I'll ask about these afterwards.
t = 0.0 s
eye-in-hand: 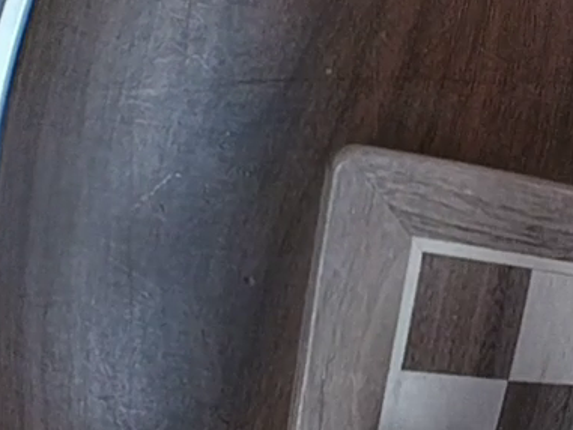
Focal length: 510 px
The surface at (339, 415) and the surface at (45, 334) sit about 9.7 cm from each other.
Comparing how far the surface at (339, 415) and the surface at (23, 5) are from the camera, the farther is the surface at (23, 5).
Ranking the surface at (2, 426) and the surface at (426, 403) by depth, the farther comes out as the surface at (2, 426).
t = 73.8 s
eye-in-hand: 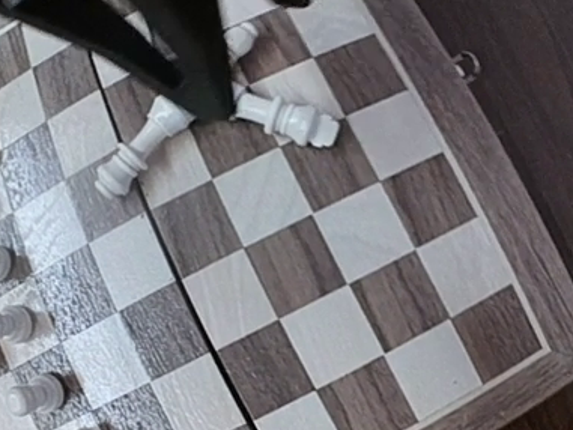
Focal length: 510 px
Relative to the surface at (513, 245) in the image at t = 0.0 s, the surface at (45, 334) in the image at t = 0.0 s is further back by 3.2 cm.
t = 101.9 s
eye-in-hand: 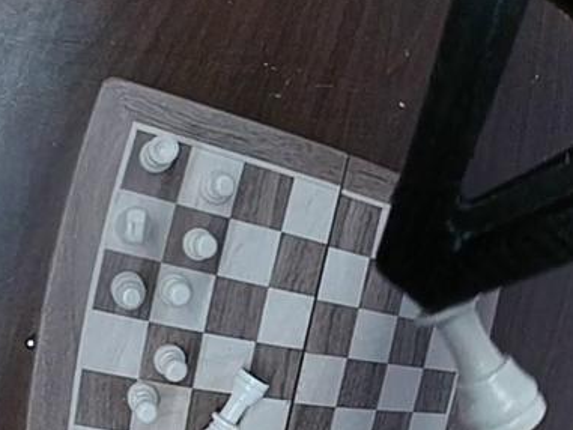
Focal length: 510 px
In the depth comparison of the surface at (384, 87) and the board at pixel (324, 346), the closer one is the board at pixel (324, 346).
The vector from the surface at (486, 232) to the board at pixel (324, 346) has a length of 21.8 cm.
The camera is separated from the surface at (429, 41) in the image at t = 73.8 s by 21.2 cm.
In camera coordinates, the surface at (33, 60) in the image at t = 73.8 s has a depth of 21.9 cm.
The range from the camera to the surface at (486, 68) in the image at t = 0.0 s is 14.2 cm.
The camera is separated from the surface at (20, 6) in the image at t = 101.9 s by 24.6 cm.
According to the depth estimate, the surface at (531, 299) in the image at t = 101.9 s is 38.4 cm from the camera.
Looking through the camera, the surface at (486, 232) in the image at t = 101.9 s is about 7.9 cm away.
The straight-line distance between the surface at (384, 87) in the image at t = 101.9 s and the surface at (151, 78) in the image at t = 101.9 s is 15.2 cm.
